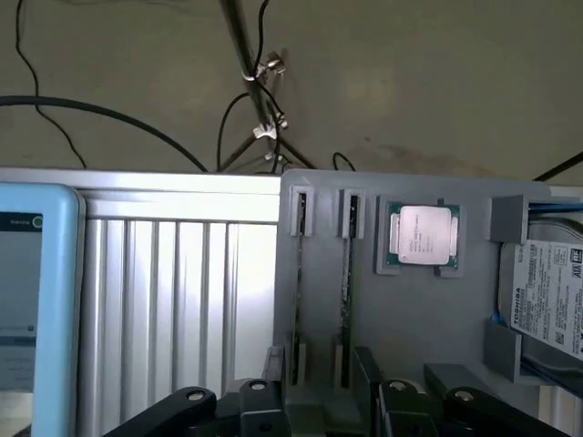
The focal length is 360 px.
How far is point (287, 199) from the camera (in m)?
0.269
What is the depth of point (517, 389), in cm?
27.4
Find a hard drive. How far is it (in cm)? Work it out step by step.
Pixel: (553, 269)
Edge pixels: (540, 216), (540, 373)
Span in the image = 373 - 216 = 157 px
Actual span ~ 9.9 cm
Distance from the camera = focal length * actual span / span in the image = 360 * 9.9 / 157 = 22.7 cm
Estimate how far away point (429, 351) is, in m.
0.274
